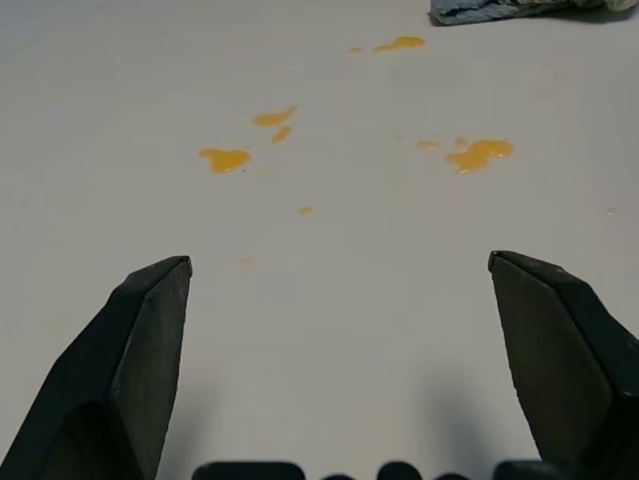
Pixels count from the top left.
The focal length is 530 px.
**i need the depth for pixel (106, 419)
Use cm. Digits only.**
7.3

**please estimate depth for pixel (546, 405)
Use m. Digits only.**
0.107

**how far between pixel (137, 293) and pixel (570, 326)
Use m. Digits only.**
0.081

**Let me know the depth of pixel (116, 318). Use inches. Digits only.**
3.4

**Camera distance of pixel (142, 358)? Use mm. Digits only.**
87

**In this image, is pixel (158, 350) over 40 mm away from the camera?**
yes

